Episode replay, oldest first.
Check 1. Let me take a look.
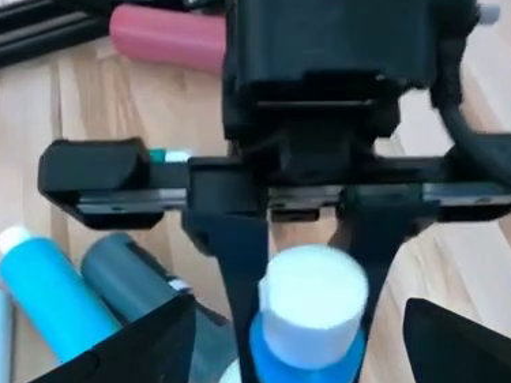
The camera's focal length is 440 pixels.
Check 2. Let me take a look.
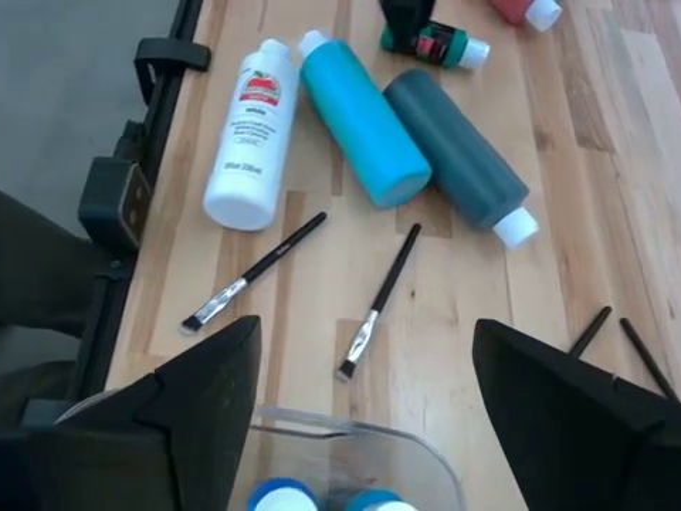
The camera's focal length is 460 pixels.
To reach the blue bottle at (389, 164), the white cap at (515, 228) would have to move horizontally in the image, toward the left.
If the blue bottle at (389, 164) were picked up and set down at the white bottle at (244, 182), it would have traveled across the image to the left.
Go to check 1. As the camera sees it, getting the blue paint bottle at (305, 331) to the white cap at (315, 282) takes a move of 3 millimetres to the right, 11 millimetres up and 7 millimetres forward.
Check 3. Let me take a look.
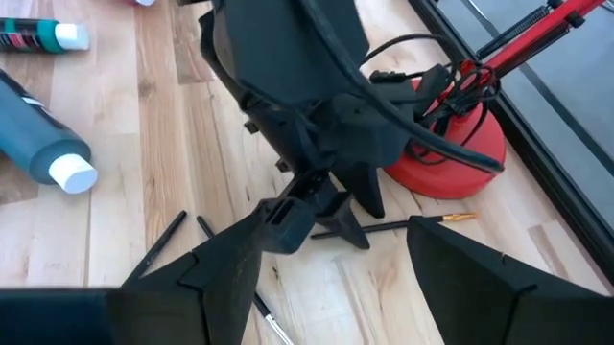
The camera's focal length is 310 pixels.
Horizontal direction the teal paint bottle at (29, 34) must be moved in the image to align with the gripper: right.
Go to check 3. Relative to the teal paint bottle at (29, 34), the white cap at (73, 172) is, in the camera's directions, 108 millimetres to the right, 149 millimetres down and 80 millimetres back.
